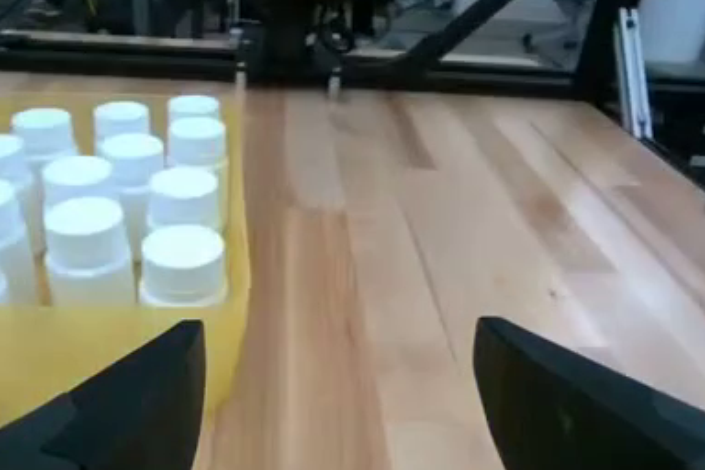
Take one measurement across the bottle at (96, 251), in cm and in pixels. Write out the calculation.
Real size ≈ 3.8 cm
Edge pixels: (44, 257), (130, 248)
Apparent size = √((130 - 44)² + (257 - 248)²) = 86 px
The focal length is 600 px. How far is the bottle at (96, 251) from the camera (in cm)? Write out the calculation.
Depth = focal length × real size / apparent size = 600 × 3.8 / 86 = 26.5 cm
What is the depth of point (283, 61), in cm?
68.4
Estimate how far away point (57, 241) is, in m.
0.259
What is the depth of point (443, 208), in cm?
45.4
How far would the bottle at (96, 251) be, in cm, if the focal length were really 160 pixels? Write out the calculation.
Depth = focal length × real size / apparent size = 160 × 3.8 / 86 = 7.1 cm
